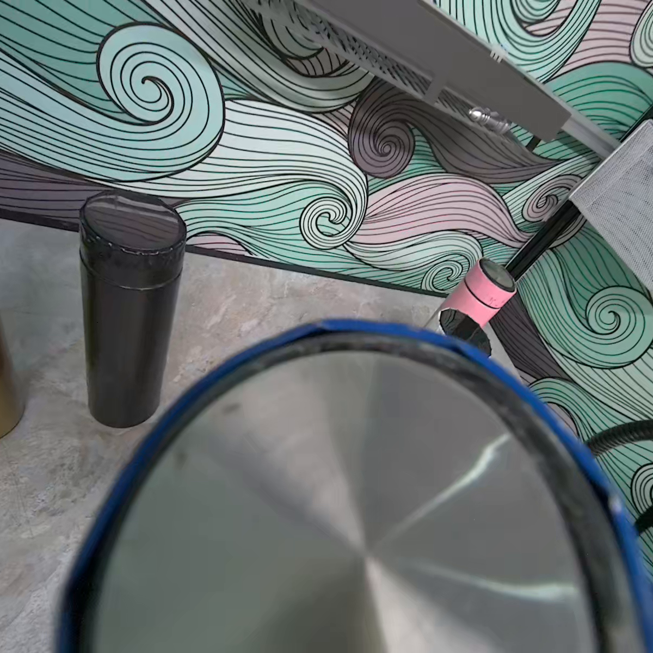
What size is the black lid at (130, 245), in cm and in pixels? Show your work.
Actual size ≈ 6.4 cm
Edges: (127, 286), (136, 193)
Size in pixels = √((136 − 127)² + (286 − 193)²) = 93 px
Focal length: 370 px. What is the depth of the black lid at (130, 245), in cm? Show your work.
Depth = focal length × actual size ÷ size in pixels = 370 × 6.4 ÷ 93 = 25.5 cm
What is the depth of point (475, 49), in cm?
35.7
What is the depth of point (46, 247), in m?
0.461
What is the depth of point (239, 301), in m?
0.553
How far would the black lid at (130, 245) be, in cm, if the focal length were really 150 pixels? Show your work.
Depth = focal length × actual size ÷ size in pixels = 150 × 6.4 ÷ 93 = 10.3 cm
